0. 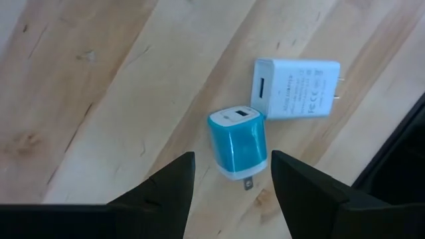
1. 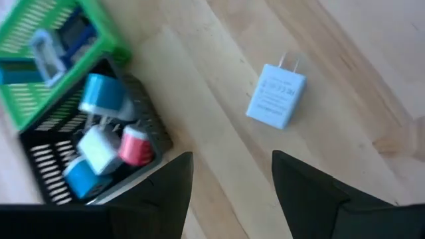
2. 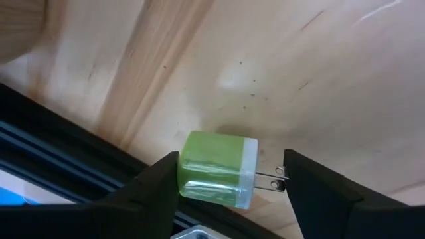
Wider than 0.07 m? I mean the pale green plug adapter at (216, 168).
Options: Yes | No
No
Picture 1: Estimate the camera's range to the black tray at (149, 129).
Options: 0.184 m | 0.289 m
0.184 m
